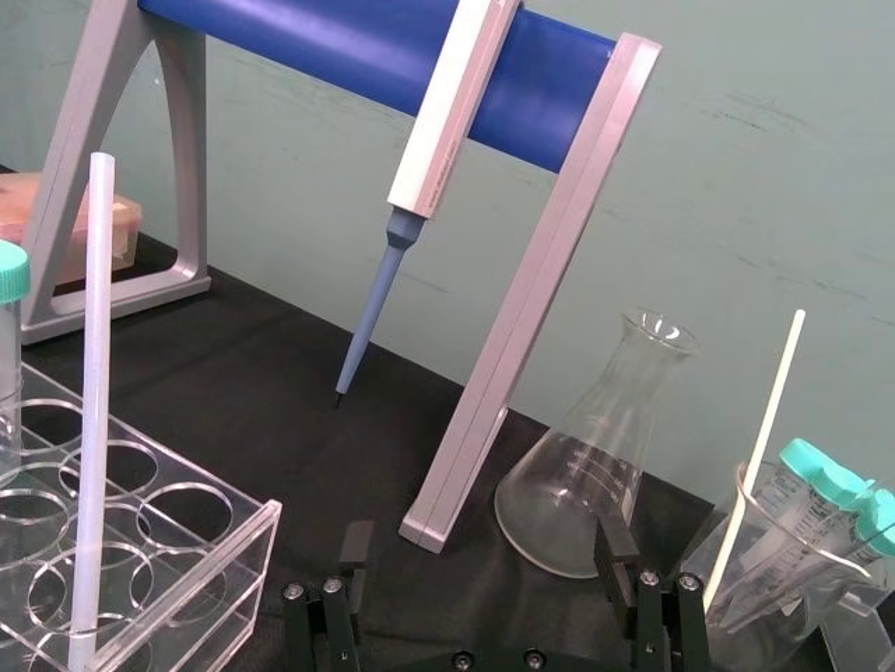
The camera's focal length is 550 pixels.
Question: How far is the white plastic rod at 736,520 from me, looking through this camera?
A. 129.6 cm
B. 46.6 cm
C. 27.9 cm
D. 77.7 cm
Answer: C

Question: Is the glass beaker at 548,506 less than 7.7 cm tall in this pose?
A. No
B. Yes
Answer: A

